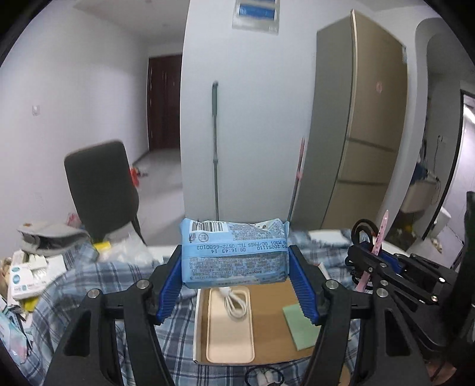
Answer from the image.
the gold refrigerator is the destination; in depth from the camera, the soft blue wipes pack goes farther
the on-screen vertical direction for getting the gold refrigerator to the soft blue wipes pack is down
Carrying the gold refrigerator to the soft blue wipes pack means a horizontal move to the left in the frame.
